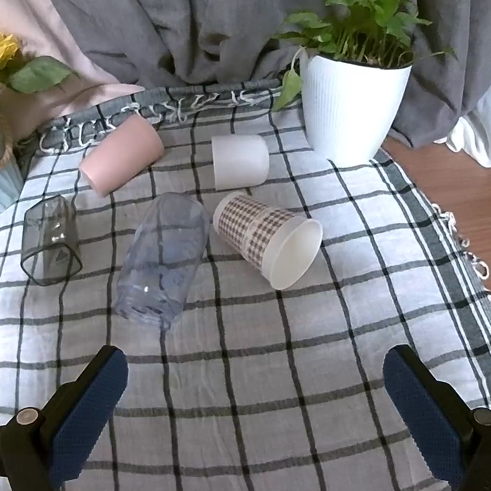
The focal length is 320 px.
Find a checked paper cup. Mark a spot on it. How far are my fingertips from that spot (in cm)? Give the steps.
Where the fingertips would meet: pixel (256, 345), depth ≈ 12.9 cm
Checked paper cup: pixel (280, 242), depth ≈ 27.0 cm
Ahead = object depth − fingertip depth = 27.0 − 12.9 = 14.1 cm
Right of the fingertips ≈ 2.1 cm
Down from the fingertips ≈ -4.8 cm
Straight-line distance = √(ahead² + right² + down²) = √(14.1² + 2.1² + (-4.8)²) = 15.0 cm
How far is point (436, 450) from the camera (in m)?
0.07
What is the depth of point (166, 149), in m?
0.45
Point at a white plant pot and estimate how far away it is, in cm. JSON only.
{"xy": [350, 102], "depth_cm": 33.0}
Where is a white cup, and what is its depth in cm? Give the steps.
Position in the image: (242, 157)
Opposite edges: (213, 163), (269, 158)
Size in pixels = √((269 − 213)² + (163 − 158)²) = 56 px
Physical size ≈ 6.5 cm
Depth = focal length × physical size ÷ size in pixels = 320 × 6.5 ÷ 56 = 37.1 cm
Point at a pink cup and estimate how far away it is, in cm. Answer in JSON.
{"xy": [131, 147], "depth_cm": 38.1}
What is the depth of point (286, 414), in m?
0.25
